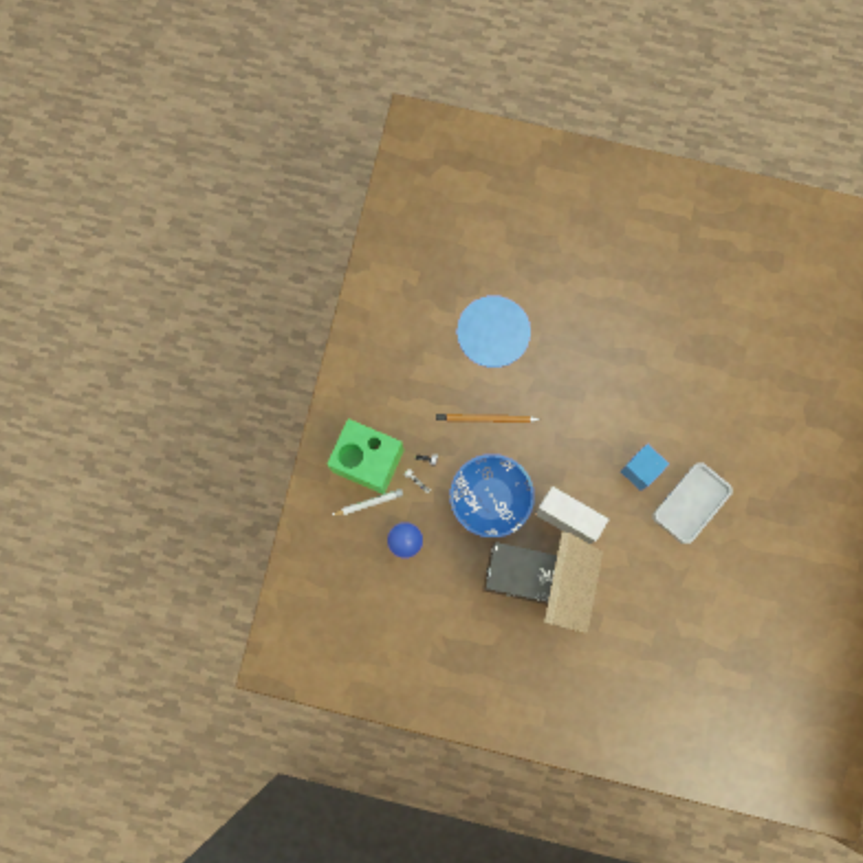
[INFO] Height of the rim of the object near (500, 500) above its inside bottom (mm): 27
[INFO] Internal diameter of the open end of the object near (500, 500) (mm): 94
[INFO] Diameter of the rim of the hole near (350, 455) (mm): 30
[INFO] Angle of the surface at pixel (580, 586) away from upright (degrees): 26
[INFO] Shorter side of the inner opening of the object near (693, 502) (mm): 50
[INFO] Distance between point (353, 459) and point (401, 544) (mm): 122
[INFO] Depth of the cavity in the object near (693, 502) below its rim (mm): 13
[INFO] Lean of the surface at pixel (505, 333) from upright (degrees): 90
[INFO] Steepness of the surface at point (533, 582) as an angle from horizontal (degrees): 0
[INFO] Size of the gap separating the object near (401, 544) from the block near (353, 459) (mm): 43
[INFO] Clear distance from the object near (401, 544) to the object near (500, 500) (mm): 46
